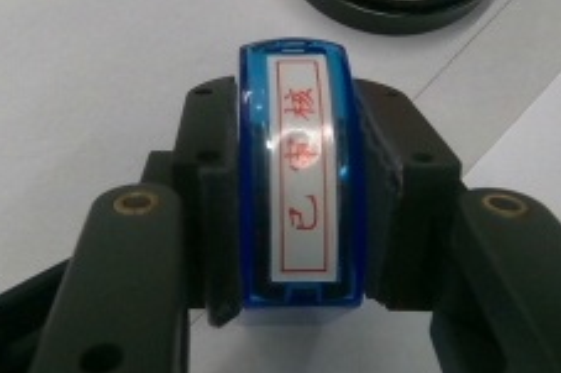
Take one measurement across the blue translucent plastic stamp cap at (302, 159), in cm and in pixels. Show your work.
Real size ≈ 5.4 cm
Edges: (302, 40), (302, 305)
Size in pixels = 305 − 40 = 265 px
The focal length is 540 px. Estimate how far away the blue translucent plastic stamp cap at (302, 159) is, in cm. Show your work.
Distance from the camera = focal length × real size ÷ size in pixels = 540 × 5.4 ÷ 265 = 11.0 cm
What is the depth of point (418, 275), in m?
0.09
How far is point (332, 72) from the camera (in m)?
0.11
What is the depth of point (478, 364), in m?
0.08
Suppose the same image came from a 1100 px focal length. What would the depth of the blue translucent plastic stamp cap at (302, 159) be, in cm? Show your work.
Distance from the camera = focal length × real size ÷ size in pixels = 1100 × 5.4 ÷ 265 = 22.4 cm
